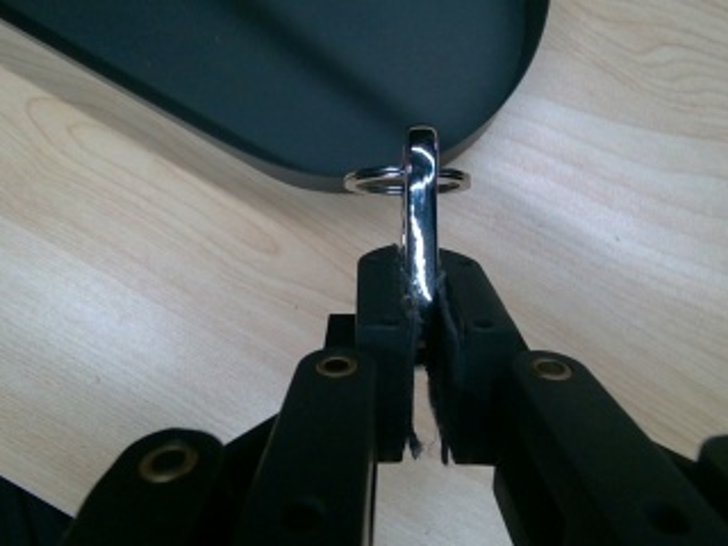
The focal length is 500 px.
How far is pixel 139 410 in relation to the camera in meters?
0.203

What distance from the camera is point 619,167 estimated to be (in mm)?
205

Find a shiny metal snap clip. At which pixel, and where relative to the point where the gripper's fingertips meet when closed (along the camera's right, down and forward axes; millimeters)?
(417, 210), offset (-3, -17, -31)

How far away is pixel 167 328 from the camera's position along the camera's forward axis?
0.205 metres

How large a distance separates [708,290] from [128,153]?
0.819ft

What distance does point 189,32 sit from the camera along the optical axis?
21.3cm

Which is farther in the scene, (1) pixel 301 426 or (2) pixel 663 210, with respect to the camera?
(2) pixel 663 210

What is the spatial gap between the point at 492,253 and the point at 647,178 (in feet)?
0.240

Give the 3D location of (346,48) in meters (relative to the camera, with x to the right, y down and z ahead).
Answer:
(-0.007, -0.096, 0.210)

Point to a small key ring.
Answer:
(406, 178)

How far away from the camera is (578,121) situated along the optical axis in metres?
0.206

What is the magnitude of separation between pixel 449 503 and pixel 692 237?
0.149 meters

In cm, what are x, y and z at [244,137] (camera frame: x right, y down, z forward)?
(-5.0, -5.7, 20.8)

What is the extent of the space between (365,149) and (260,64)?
0.058 m

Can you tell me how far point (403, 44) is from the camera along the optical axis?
0.210 m

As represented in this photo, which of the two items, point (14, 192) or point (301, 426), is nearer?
point (301, 426)

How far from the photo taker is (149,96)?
210 mm

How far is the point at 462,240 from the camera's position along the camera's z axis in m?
0.204
